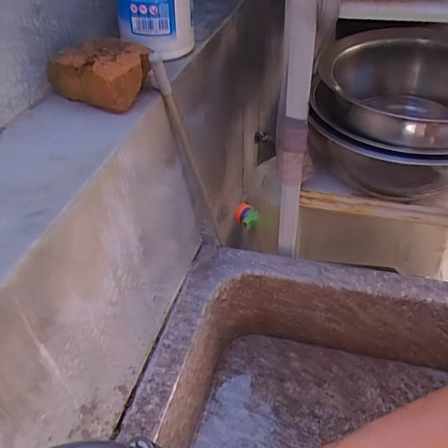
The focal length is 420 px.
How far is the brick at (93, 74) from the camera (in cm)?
48.4
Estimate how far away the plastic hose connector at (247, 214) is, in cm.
82.5
